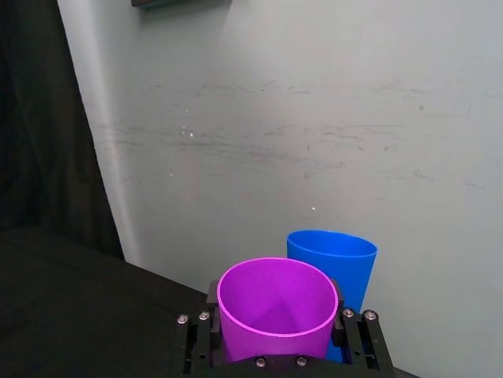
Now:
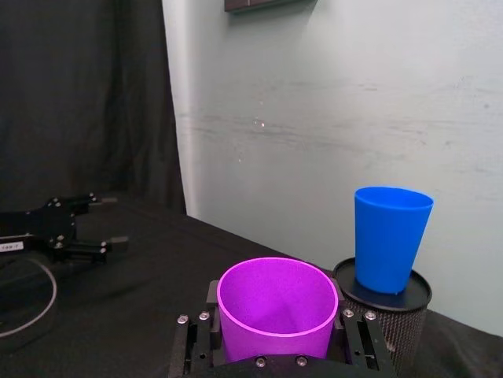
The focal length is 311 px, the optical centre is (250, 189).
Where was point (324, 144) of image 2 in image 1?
[259, 154]
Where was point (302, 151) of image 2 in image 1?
[236, 162]
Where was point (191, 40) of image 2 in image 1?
[101, 41]
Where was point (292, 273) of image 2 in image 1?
moved
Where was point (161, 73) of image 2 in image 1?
[66, 82]
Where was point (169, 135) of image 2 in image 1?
[87, 153]
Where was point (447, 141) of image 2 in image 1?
[385, 146]
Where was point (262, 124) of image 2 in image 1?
[191, 134]
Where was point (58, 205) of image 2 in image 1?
out of view
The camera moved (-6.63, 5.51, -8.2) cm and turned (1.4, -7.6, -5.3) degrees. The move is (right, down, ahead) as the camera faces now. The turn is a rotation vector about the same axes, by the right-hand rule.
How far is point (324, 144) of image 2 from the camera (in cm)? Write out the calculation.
In image 1: (259, 154)
Lens distortion: small
Corrected for the turn = (259, 154) rotated by (-1.4, 7.6, 5.3) degrees = (303, 164)
Disparity in x = 303 - 324 = -21 px
Pixels from centre = 303 - 250 = 53 px
Depth = (focal length × move right - pixels from centre × move ahead) / disparity = (311 × (-6.63) - 53 × (-8.2)) / (-21) = (-2061.93 - (-434.6)) / (-21) = -1627.33 / (-21) = 77.5 cm
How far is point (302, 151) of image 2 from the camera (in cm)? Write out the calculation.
In image 1: (236, 162)
Lens distortion: small
Corrected for the turn = (236, 162) rotated by (-1.4, 7.6, 5.3) degrees = (279, 170)
Disparity in x = 279 - 302 = -23 px
Pixels from centre = 279 - 250 = 29 px
Depth = (focal length × move right - pixels from centre × move ahead) / disparity = (311 × (-6.63) - 29 × (-8.2)) / (-23) = (-2061.93 - (-237.8)) / (-23) = -1824.13 / (-23) = 79.3 cm
